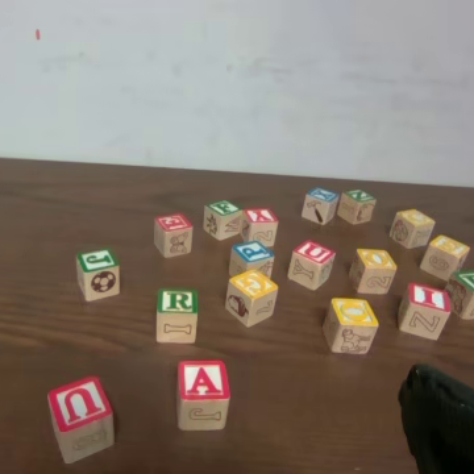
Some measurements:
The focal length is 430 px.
Looking at a see-through print of this image from behind, is the cube at (x=349, y=328) to the right or left of the block at (x=80, y=407)?
Answer:
left
Sliding the block at (x=80, y=407) straight sideways in the image until it meets the cube at (x=349, y=328), which direction would it travel: left or right?
Answer:
right
